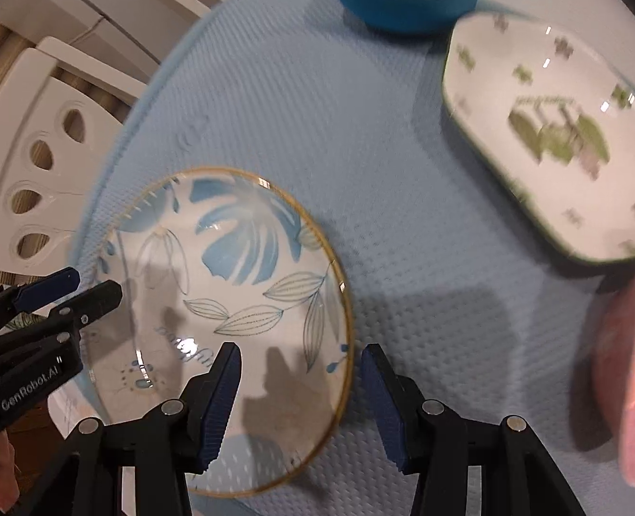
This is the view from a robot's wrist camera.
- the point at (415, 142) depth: 118 mm
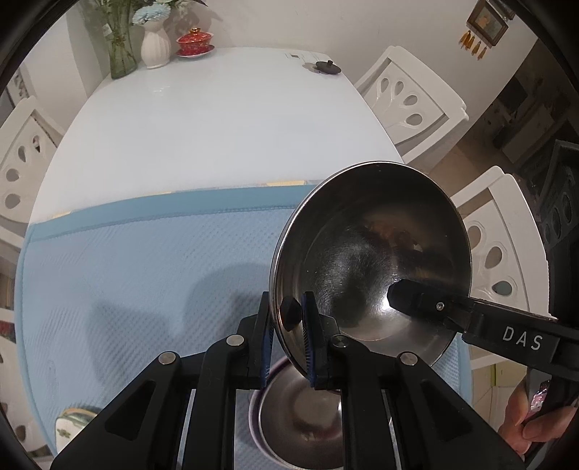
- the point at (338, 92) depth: 430 mm
